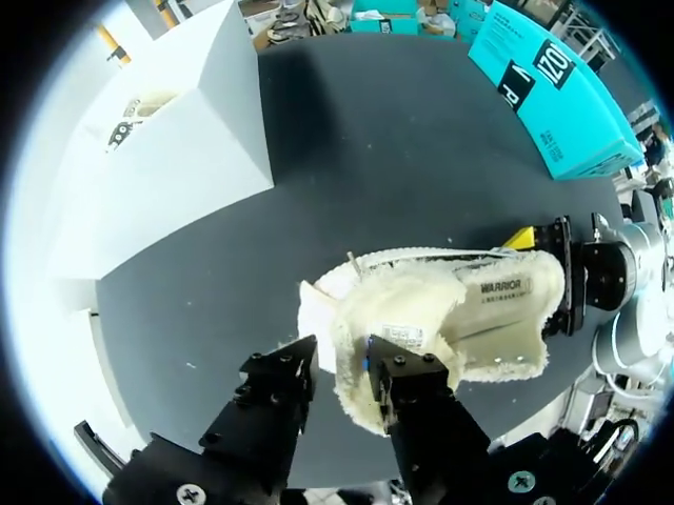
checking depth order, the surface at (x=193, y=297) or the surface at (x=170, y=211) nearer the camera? The surface at (x=170, y=211)
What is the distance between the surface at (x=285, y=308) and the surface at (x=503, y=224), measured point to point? 9.8 inches
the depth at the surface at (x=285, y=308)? 7.8 inches
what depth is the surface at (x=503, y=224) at 7.9 inches
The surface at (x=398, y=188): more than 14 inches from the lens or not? No
